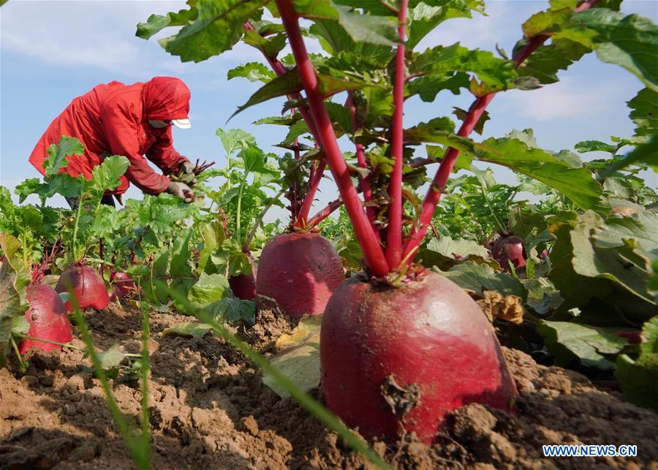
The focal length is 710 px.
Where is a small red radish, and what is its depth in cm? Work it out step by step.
Position in the image: (408, 357)
Edges: (320, 348), (506, 365)
Size in pixels = √((506 − 320)² + (365 − 348)²) = 187 px
Real size ≈ 10.5 cm
Depth = focal length × real size / size in pixels = 710 × 10.5 / 187 = 39.9 cm
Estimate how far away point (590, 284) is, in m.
0.459
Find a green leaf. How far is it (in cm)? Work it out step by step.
Position in the image: (542, 169)
Edges: (482, 142), (601, 196)
Size in pixels = √((601 − 482)² + (196 − 142)²) = 131 px
Real size ≈ 8.7 cm
Depth = focal length × real size / size in pixels = 710 × 8.7 / 131 = 47.2 cm
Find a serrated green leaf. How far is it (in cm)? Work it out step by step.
Position in the image: (465, 63)
Edges: (413, 58), (515, 72)
Size in pixels = √((515 − 413)² + (72 − 58)²) = 103 px
Real size ≈ 5.9 cm
Depth = focal length × real size / size in pixels = 710 × 5.9 / 103 = 40.7 cm
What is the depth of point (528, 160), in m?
0.467
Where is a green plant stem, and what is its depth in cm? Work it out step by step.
Position in the image: (145, 387)
Edges: (142, 304), (145, 459)
Size in pixels = √((145 − 142)² + (459 − 304)²) = 155 px
Real size ≈ 6.0 cm
Depth = focal length × real size / size in pixels = 710 × 6.0 / 155 = 27.5 cm
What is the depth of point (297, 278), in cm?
62.3
